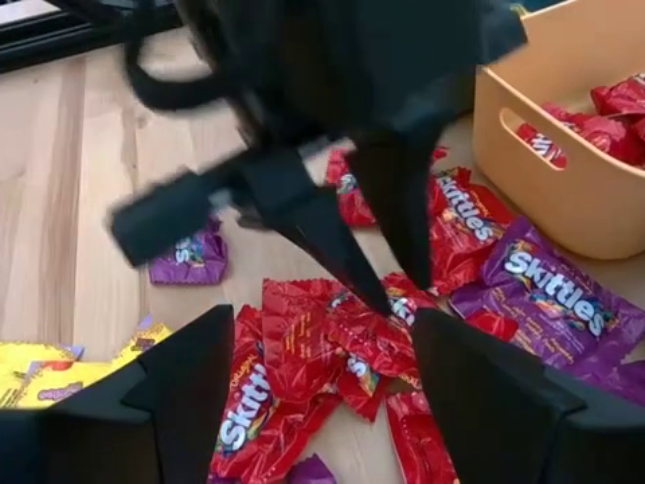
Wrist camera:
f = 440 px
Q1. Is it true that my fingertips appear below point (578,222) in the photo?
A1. yes

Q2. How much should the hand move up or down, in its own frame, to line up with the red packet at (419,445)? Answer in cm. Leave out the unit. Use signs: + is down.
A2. +9.6

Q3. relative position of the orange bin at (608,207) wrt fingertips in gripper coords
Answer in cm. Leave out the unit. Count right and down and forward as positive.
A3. [+14.0, +0.0, +10.2]

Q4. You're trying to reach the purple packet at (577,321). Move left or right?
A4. right

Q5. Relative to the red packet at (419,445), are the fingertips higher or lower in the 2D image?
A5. higher

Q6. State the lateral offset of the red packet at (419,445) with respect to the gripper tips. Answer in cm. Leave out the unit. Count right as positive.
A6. +4.9

